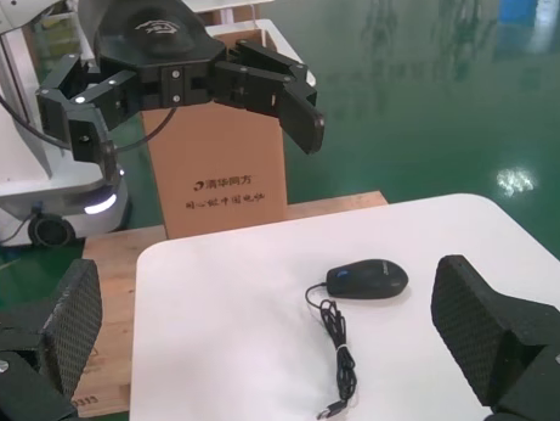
How far off is point <1, 243> from whoever took this picture, in meters? Leave out the unit. 2.26
How far is the tall carton near <219, 173> from where the picture was taken, in meters? Leave out the unit. 1.55
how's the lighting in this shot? bright, with glare on the floor
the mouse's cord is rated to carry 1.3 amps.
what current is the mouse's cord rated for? 1.3 amps
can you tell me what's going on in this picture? a black wired mouse sits on a white table, with black gripper fingers at the edges, another robot gripper above and cardboard packaging behind on a green floor.
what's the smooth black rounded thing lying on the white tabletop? it's a computer mouse with a cord.
